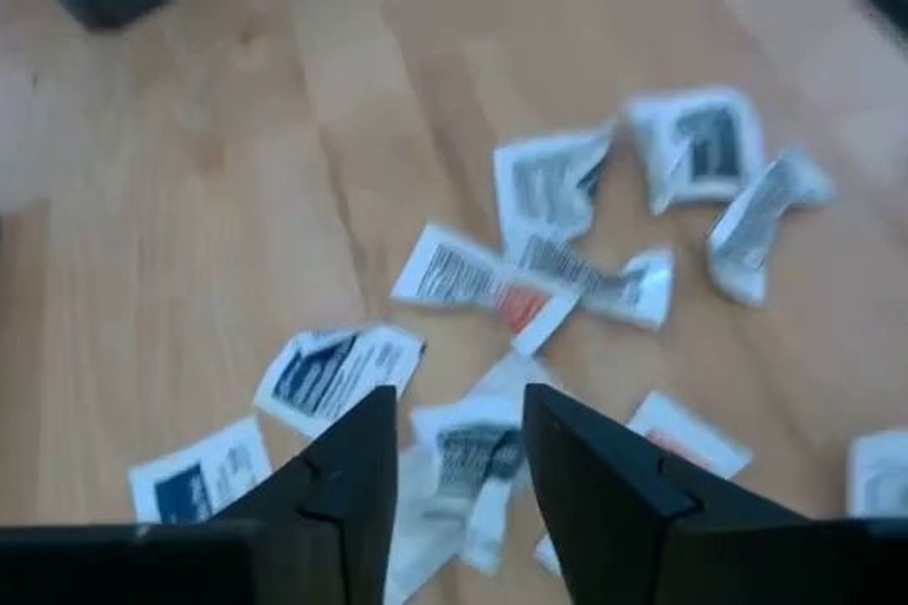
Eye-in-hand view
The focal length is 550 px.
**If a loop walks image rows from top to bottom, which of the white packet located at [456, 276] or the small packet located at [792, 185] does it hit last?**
the white packet

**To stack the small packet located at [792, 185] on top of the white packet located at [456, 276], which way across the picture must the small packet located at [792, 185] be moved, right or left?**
left

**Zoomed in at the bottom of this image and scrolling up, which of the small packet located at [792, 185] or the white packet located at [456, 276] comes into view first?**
the white packet

